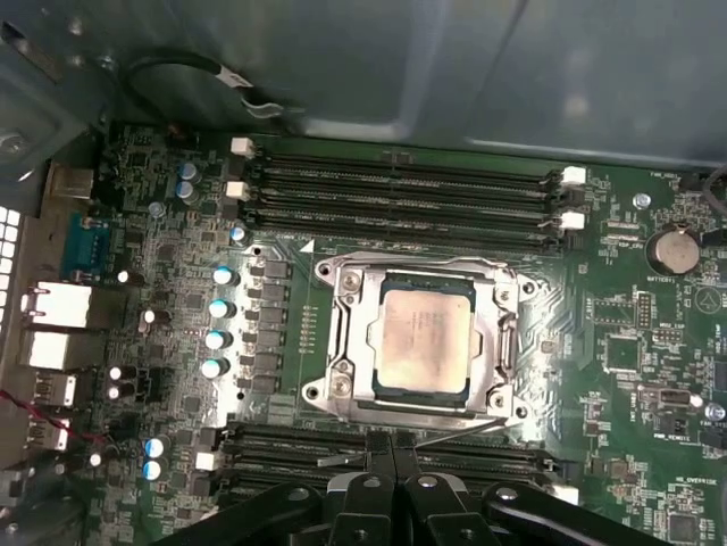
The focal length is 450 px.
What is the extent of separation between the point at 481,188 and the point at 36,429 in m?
0.220

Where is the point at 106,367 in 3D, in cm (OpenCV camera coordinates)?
(-11.5, 4.1, 20.3)

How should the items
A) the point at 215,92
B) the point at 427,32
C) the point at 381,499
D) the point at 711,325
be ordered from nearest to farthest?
the point at 381,499, the point at 427,32, the point at 215,92, the point at 711,325

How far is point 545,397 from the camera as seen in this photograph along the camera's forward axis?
0.663 feet

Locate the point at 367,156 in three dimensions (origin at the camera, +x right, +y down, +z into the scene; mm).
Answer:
(3, -58, 214)

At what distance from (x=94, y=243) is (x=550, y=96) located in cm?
20.1

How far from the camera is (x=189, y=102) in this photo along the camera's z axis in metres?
0.192

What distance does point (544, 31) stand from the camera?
13.1 centimetres

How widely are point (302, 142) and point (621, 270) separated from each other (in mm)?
161

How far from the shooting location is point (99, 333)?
0.648 feet

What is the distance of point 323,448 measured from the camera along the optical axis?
197 millimetres

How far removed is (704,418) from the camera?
20.1 centimetres

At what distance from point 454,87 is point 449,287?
0.085 meters

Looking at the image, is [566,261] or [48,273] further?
[566,261]

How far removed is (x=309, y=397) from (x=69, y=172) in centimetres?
14.0

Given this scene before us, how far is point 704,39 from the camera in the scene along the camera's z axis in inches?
5.05

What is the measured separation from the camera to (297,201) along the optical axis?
0.208 meters

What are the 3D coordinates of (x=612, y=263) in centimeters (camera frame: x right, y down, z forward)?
(11.8, -0.7, 20.9)

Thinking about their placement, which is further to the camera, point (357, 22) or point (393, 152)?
point (393, 152)

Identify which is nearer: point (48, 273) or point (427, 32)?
point (427, 32)

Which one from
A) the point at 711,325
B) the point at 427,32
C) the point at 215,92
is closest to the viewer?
the point at 427,32

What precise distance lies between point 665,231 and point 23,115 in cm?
25.8

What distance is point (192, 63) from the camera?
161 mm
